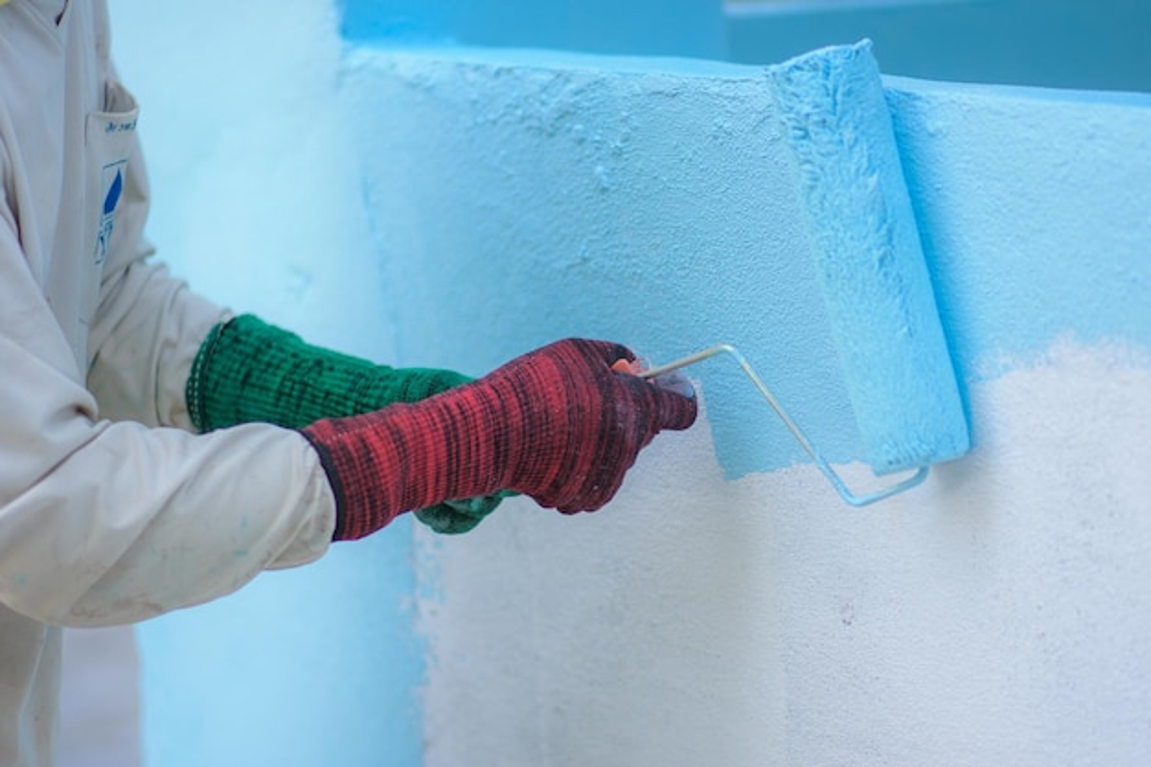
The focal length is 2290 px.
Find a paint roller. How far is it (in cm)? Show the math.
Location: (865, 273)
Opposite edges: (824, 48), (905, 490)
Span in the image = sqrt((905 - 824)**2 + (490 - 48)**2) = 449 px
Real span ~ 22.9 cm
Distance from the camera = focal length * real span / span in the image = 2290 * 22.9 / 449 = 116.8 cm
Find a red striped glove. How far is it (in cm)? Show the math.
Location: (501, 438)
Opposite edges: (328, 475), (692, 398)
Span in the image = sqrt((692 - 328)**2 + (475 - 398)**2) = 372 px
Real span ~ 20.2 cm
Distance from the camera = focal length * real span / span in the image = 2290 * 20.2 / 372 = 124.3 cm
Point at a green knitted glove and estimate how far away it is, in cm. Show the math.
Location: (307, 392)
Opposite edges: (201, 348), (502, 495)
Span in the image = sqrt((502 - 201)**2 + (495 - 348)**2) = 335 px
Real span ~ 20.7 cm
Distance from the camera = focal length * real span / span in the image = 2290 * 20.7 / 335 = 141.5 cm
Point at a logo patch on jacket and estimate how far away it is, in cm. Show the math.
Location: (109, 206)
Opposite edges: (100, 263), (116, 162)
Span in the image = sqrt((116 - 100)**2 + (263 - 162)**2) = 102 px
Real span ~ 6.2 cm
Distance from the camera = focal length * real span / span in the image = 2290 * 6.2 / 102 = 139.2 cm
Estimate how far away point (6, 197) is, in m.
1.21
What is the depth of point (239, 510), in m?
1.17
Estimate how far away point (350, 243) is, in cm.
157.8
